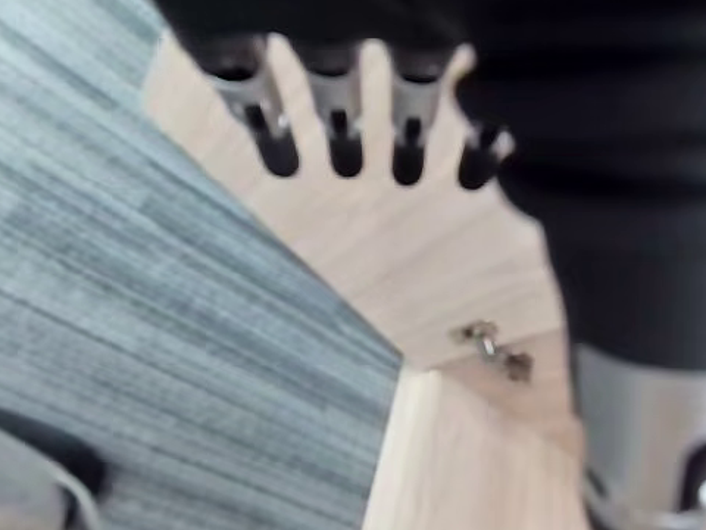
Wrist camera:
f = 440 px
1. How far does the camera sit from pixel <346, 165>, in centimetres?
It's roughly 17.4 cm from the lens.
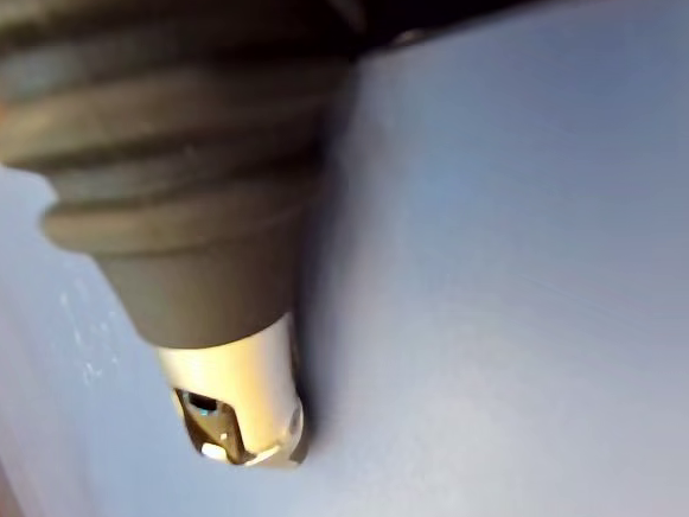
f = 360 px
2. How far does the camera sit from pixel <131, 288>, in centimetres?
It's roughly 7.5 cm from the lens.
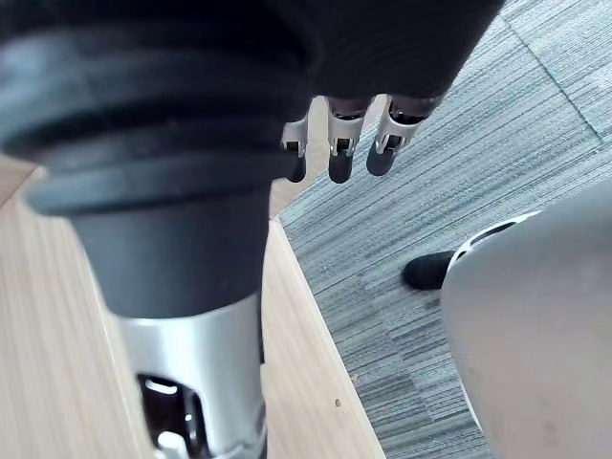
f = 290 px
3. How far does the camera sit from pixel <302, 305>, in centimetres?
It's roughly 60.3 cm from the lens.
